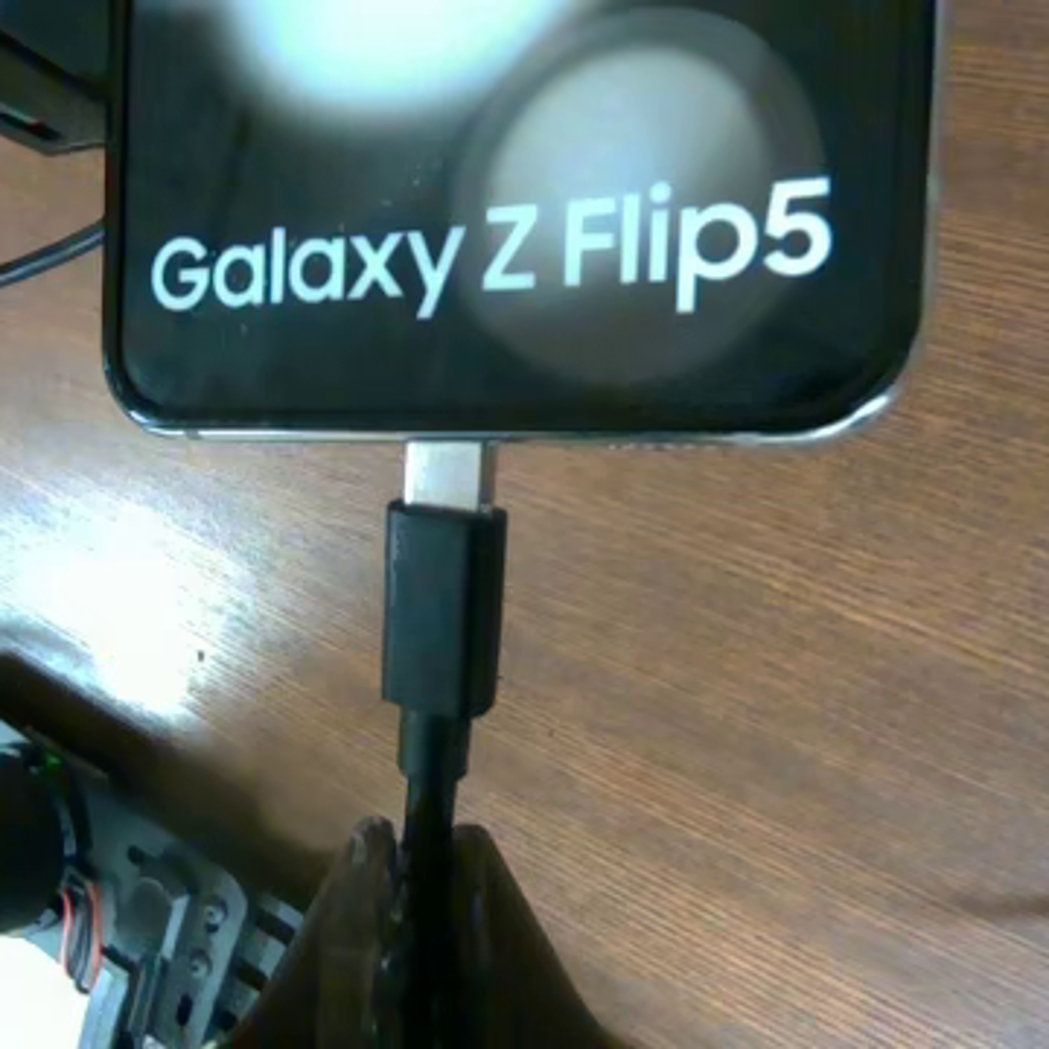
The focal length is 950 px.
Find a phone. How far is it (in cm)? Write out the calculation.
Position in the image: (496, 217)
Opposite edges: (109, 221), (930, 221)
Apparent size = 930 - 109 = 821 px
Actual size: about 6.9 cm
Distance = focal length * actual size / apparent size = 950 * 6.9 / 821 = 8.0 cm
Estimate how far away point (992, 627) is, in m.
0.247
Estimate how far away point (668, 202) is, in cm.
6.9
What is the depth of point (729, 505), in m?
0.278
